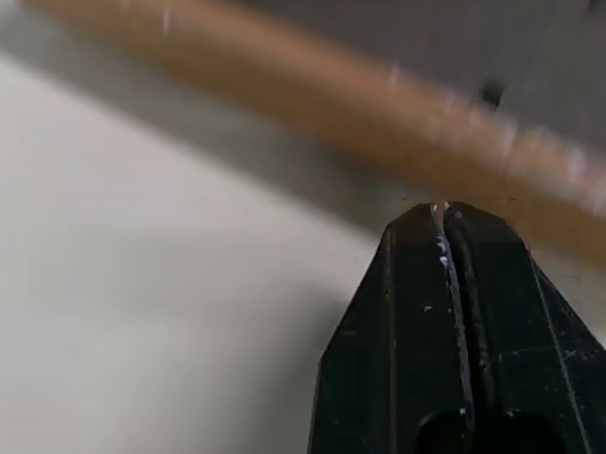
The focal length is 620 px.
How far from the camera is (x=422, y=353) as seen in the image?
0.202 ft

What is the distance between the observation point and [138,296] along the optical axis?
4.89 inches

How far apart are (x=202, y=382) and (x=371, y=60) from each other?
2.70 inches

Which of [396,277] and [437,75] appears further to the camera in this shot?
[437,75]

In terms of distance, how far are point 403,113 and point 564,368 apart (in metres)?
0.065

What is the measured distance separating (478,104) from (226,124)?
6.0cm

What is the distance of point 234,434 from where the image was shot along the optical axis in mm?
109

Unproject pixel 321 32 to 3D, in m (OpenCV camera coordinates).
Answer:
(0.004, -0.040, 0.126)

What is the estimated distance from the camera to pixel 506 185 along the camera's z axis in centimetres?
11.0

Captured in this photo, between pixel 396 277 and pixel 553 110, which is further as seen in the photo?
pixel 553 110

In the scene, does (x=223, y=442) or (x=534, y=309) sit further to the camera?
(x=223, y=442)

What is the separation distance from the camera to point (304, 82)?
121mm

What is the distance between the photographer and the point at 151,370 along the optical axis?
0.116 metres

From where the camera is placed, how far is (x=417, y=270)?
72mm

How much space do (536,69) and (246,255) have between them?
0.070 m

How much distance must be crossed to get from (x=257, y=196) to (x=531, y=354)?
0.083 m

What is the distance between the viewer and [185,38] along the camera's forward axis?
0.427ft

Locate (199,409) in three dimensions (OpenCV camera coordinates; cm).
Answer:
(-1.7, 3.1, 11.1)

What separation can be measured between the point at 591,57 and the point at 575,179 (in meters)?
0.034

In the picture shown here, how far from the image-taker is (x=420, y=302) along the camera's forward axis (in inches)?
2.64

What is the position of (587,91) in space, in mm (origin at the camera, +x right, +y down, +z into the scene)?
(57, -27, 115)
